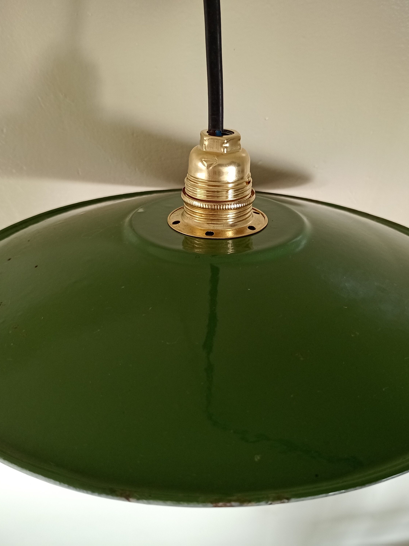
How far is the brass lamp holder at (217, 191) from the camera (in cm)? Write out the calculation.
Edge pixels: (223, 130), (223, 238)
Actual size: about 4.5 cm
Apparent size = 238 - 130 = 108 px
Focal length: about 570 px
Distance from the camera = focal length * actual size / apparent size = 570 * 4.5 / 108 = 23.8 cm
